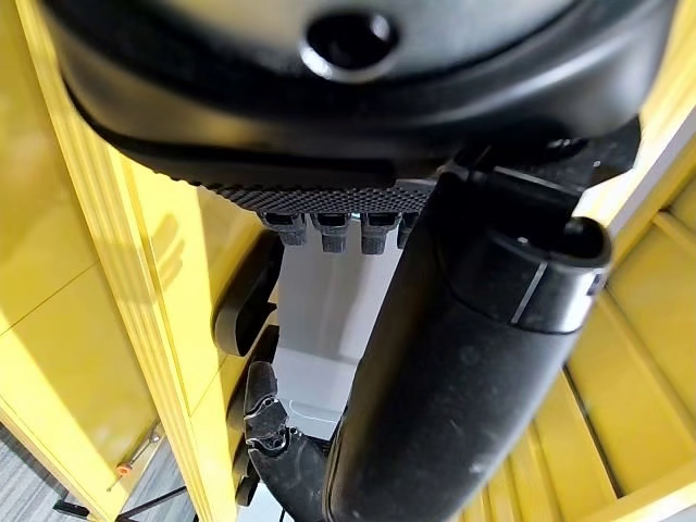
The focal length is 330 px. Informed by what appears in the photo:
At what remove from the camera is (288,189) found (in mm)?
82

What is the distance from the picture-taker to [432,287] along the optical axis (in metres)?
0.064

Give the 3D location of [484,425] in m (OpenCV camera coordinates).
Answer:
(0.027, 0.034, 0.073)

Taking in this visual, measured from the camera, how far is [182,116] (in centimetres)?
5.7

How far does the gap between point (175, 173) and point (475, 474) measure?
3.80 inches

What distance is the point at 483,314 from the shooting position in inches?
2.44

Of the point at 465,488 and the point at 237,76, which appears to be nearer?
the point at 237,76

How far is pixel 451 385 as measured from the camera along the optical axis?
0.231 feet

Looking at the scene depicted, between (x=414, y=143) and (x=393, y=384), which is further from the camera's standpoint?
(x=393, y=384)

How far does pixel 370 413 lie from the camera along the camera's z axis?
0.083m

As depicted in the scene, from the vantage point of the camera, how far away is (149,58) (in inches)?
1.90

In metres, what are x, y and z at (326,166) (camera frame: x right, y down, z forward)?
(-0.007, -0.020, 0.062)

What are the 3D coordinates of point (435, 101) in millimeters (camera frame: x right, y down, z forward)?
(11, -26, 49)

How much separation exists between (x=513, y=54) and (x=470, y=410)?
0.216 ft

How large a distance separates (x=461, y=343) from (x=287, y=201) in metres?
0.060

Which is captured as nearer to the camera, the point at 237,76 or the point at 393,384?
the point at 237,76

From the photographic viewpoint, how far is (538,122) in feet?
0.169

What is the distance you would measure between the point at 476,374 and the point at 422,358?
1.1 cm

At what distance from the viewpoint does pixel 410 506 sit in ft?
0.285

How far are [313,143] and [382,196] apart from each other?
1.24 inches

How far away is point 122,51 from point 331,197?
0.049 meters
